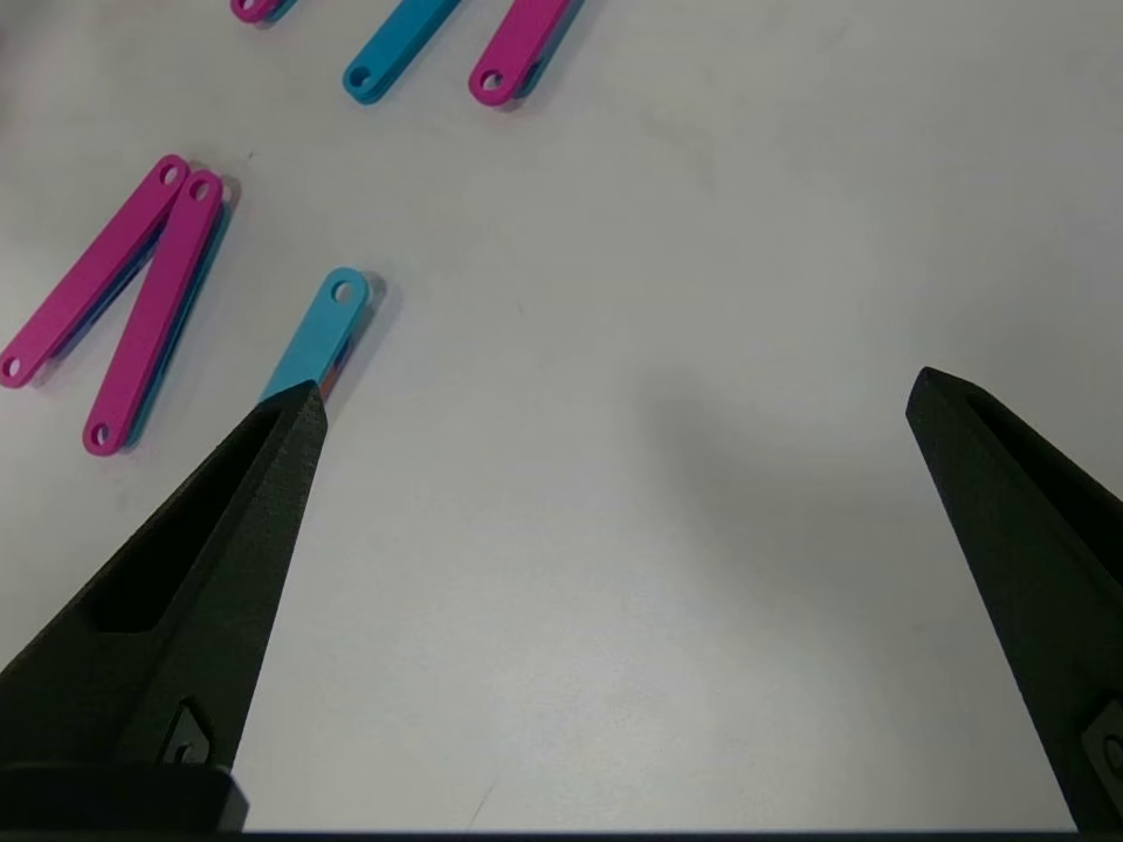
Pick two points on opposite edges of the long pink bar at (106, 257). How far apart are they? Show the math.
Real size ≈ 13.1 cm
Opposite edges: (3, 384), (185, 162)
Apparent size = √((185 − 3)² + (384 − 162)²) = 287 px
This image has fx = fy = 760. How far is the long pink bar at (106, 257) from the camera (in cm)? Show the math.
Distance = focal length × real size ÷ apparent size = 760 × 13.1 ÷ 287 = 34.7 cm
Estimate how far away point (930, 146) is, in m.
0.257
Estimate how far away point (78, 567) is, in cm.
32.1
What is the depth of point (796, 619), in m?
0.241
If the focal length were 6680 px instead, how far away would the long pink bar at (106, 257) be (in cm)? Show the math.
Distance = focal length × real size ÷ apparent size = 6680 × 13.1 ÷ 287 = 304.9 cm
